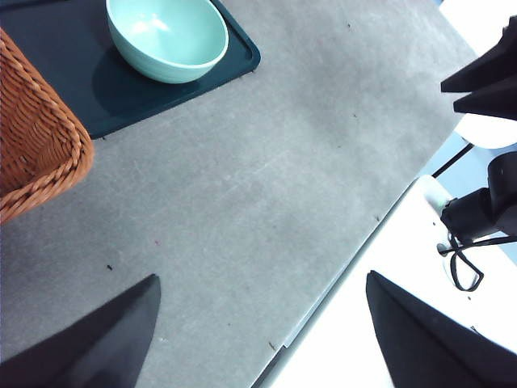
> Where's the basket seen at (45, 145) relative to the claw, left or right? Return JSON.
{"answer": "left"}
